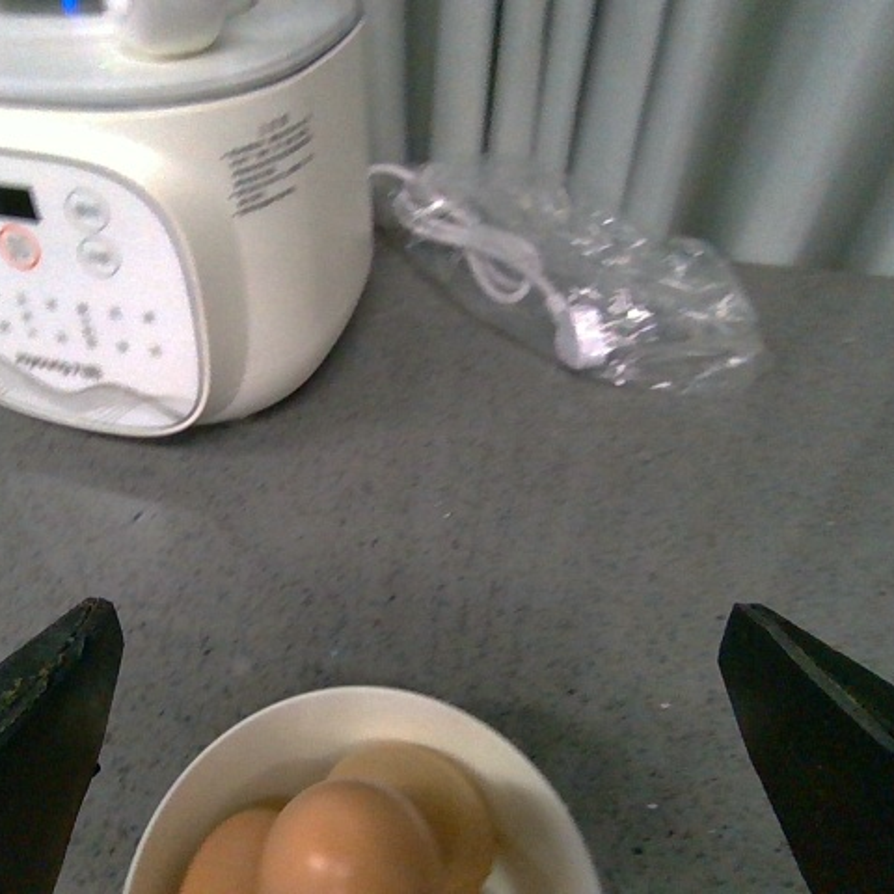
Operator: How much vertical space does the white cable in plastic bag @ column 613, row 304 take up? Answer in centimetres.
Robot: 6.1 cm.
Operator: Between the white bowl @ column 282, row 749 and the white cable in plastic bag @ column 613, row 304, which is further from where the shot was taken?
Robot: The white cable in plastic bag.
